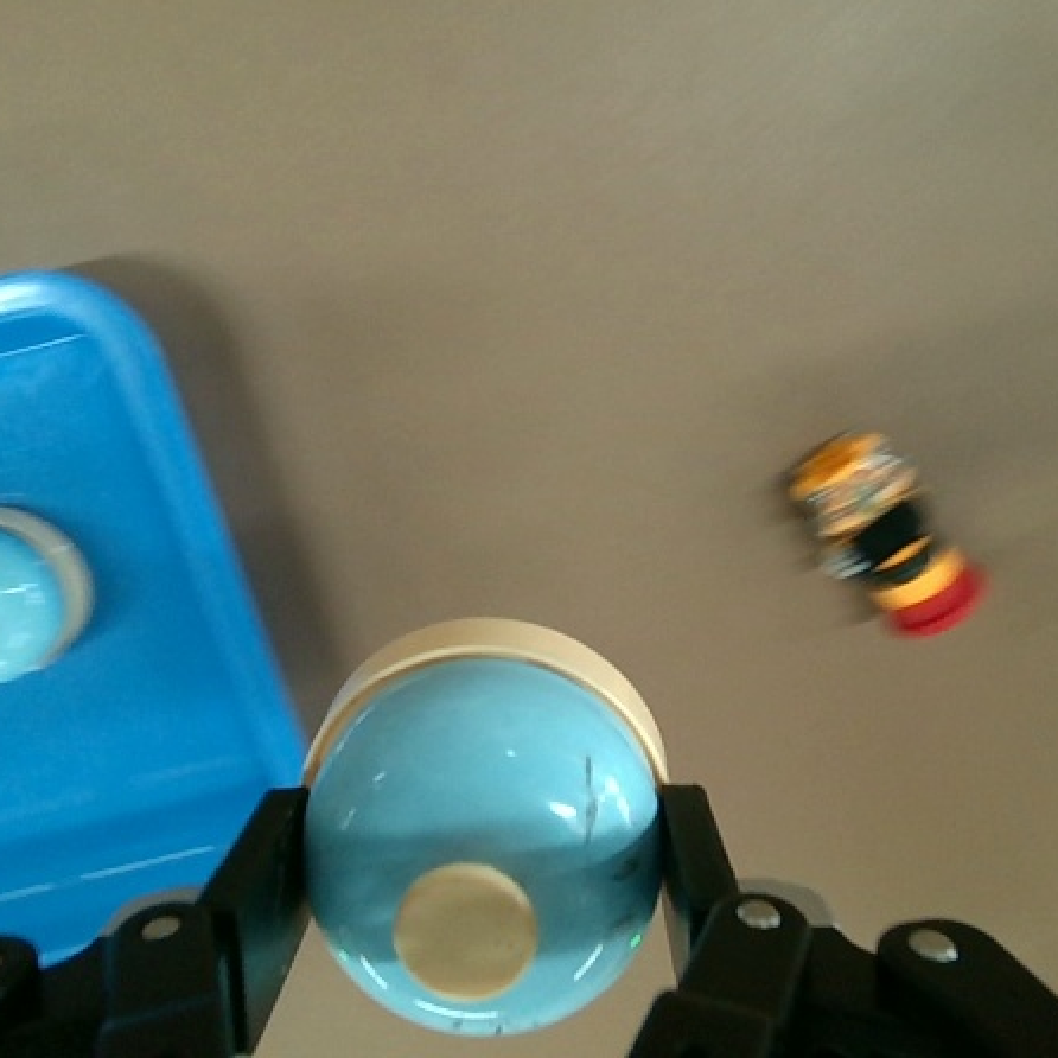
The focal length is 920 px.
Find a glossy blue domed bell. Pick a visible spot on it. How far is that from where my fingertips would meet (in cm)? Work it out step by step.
Where the fingertips would meet: at (483, 826), depth ~ 16.4 cm
Glossy blue domed bell: at (482, 850), depth ~ 12.7 cm
Forward = object depth - fingertip depth = 12.7 - 16.4 = -3.7 cm
Right of the fingertips ~ 0.2 cm
Down from the fingertips ~ -1.0 cm
Straight-line distance = sqrt(forward**2 + right**2 + down**2) = sqrt((-3.7)**2 + 0.2**2 + (-1.0)**2) = 3.8 cm
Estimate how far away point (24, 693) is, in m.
0.360
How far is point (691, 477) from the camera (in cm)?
35.3
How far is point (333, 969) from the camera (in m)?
0.411
